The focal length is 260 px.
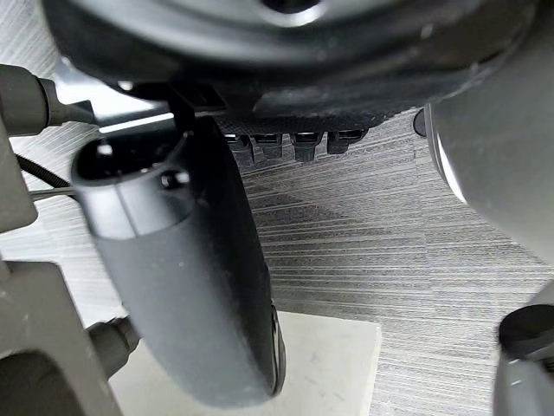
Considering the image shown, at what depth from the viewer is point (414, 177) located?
0.63m

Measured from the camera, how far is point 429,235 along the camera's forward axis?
2.143 ft

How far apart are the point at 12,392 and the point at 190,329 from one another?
0.23 meters

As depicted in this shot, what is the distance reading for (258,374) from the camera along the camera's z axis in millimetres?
76

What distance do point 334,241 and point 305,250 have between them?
10.1cm

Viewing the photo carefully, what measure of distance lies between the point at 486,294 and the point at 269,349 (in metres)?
0.77

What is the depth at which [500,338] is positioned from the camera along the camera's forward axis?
0.12 meters

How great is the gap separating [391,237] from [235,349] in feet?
2.28

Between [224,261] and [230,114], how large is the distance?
0.04 metres

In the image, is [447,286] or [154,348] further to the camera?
[447,286]

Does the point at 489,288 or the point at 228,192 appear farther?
the point at 489,288

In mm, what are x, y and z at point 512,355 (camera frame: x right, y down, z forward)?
(107, 66, 119)

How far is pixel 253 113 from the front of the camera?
7.0 cm

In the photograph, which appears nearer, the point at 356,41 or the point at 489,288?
the point at 356,41

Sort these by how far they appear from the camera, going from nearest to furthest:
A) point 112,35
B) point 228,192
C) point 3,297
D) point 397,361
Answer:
1. point 112,35
2. point 228,192
3. point 3,297
4. point 397,361

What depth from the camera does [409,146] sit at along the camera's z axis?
24.27 inches

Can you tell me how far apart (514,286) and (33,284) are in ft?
2.77

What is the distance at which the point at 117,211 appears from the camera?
51 millimetres

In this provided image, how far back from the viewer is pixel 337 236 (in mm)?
762

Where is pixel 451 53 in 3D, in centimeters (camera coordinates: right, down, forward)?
(3.2, -3.0, 4.8)

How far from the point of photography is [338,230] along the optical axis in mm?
755

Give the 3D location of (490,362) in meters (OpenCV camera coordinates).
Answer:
(0.546, 0.393, 0.677)

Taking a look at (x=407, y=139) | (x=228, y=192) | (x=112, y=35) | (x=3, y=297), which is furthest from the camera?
(x=407, y=139)
